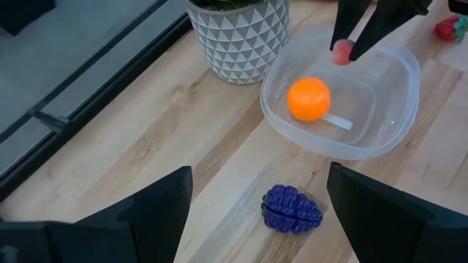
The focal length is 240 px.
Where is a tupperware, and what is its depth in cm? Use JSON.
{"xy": [344, 95], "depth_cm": 32.8}
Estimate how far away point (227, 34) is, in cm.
27.6
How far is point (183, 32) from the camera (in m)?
0.43
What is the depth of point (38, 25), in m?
2.17
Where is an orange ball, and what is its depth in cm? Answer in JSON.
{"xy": [308, 98], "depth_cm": 28.1}
